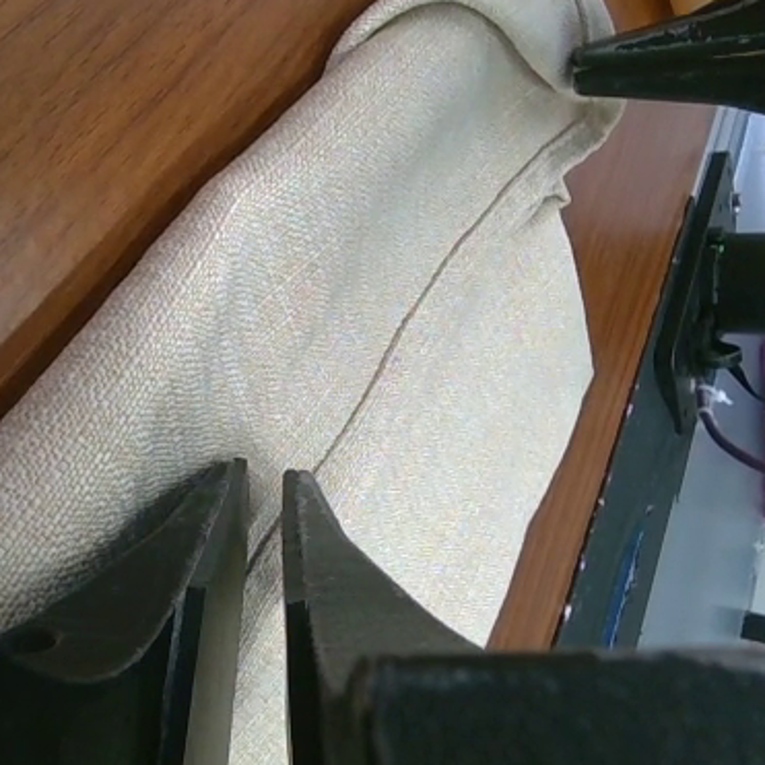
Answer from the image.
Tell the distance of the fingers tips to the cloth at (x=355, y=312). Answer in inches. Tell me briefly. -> Estimated at 1.8 inches.
